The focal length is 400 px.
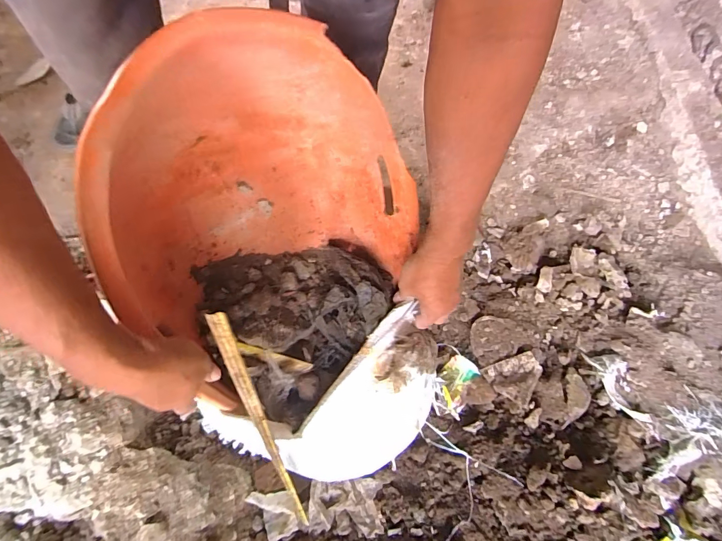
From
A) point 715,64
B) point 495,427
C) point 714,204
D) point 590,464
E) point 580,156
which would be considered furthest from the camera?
point 715,64

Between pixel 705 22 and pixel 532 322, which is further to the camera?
pixel 705 22

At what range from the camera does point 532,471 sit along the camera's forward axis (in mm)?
568

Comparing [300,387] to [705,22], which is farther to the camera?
[705,22]

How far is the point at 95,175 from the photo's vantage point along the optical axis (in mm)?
318

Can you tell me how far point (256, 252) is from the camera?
22.46 inches

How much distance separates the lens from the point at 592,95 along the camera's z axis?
950 millimetres

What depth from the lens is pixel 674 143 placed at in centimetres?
86.5

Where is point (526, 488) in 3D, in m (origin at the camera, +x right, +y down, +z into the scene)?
(0.235, 0.310, 0.560)

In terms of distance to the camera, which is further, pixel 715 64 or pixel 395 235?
pixel 715 64

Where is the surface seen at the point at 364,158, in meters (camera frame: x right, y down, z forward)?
(0.004, -0.155, 0.544)

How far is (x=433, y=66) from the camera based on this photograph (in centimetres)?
31.4

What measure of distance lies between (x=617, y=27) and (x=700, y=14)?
229 millimetres

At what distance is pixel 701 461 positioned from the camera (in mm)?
575

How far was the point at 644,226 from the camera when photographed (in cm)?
83.0

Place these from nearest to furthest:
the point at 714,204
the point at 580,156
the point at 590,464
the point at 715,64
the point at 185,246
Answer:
the point at 185,246 < the point at 590,464 < the point at 714,204 < the point at 580,156 < the point at 715,64

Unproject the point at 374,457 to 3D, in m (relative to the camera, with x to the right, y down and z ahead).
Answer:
(0.019, 0.269, 0.567)

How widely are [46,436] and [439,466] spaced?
60.4 cm

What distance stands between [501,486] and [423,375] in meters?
0.218

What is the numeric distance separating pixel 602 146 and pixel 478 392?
66.7cm

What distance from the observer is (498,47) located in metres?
0.276

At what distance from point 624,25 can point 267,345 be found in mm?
1201

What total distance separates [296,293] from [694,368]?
65.0 cm
